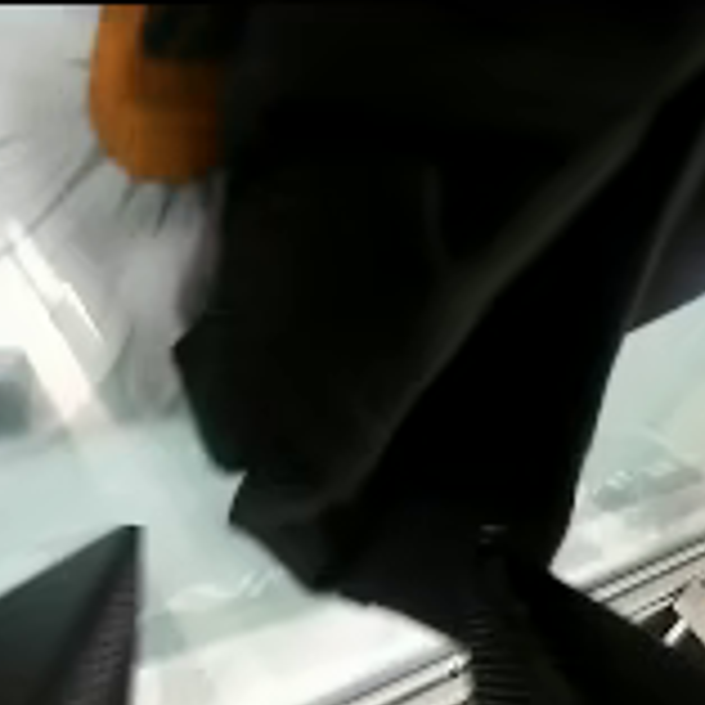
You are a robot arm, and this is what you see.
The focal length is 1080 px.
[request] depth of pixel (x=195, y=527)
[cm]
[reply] 21.1 cm
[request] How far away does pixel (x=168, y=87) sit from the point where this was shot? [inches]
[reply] 5.4 in
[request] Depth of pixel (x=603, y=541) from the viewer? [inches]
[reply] 16.5 in
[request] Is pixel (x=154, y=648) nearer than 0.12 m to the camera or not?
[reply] no
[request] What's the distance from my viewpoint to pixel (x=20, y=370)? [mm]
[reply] 151 mm
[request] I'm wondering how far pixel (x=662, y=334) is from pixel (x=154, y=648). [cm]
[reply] 17.9 cm
